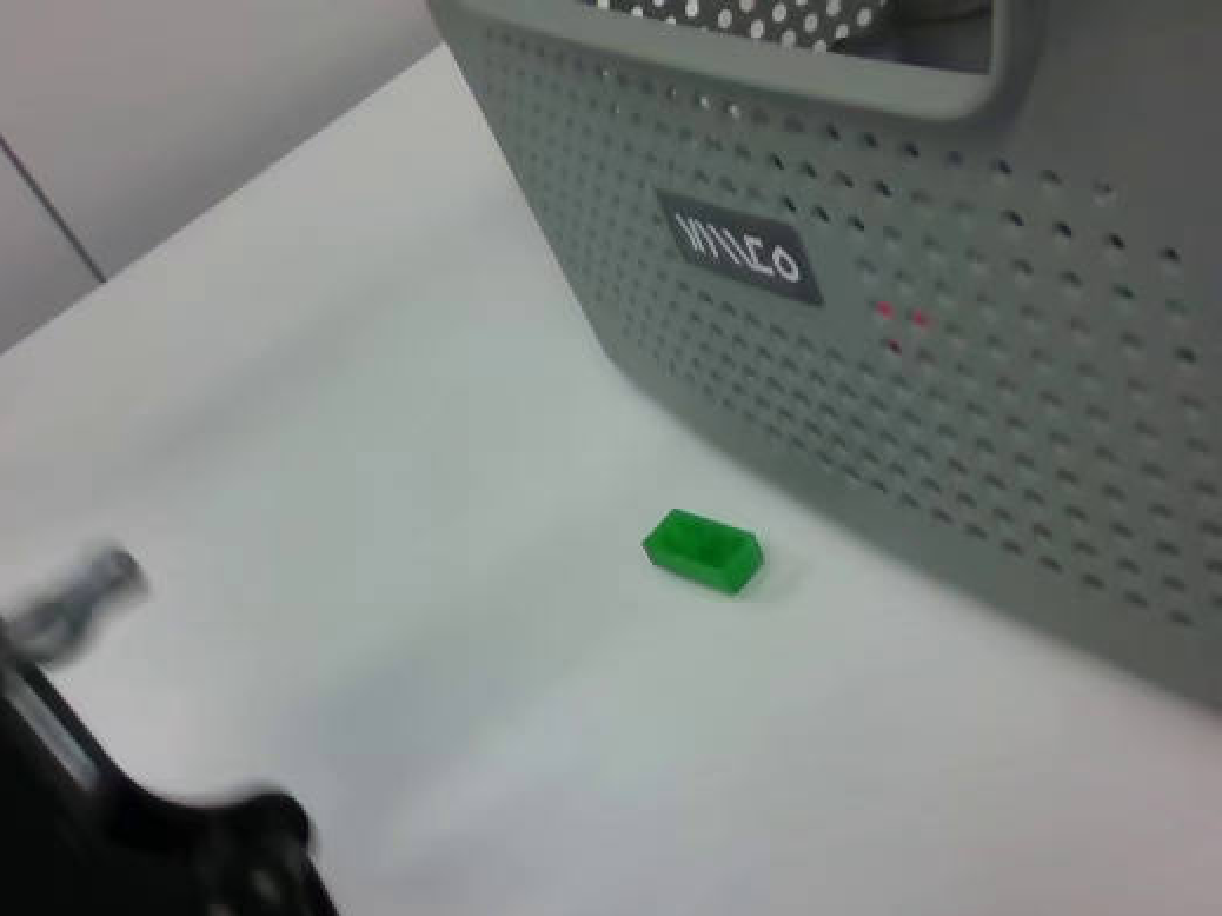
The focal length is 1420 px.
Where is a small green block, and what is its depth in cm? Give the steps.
Pixel: (716, 554)
Edge pixels: (692, 580), (714, 521)
Size in the image = √((714 - 692)² + (580 - 521)²) = 63 px
Actual size ≈ 1.8 cm
Distance from the camera = focal length × actual size / size in the image = 1420 × 1.8 / 63 = 40.6 cm
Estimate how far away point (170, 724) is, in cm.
46.3
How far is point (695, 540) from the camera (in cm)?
39.8
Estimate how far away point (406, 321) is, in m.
0.58
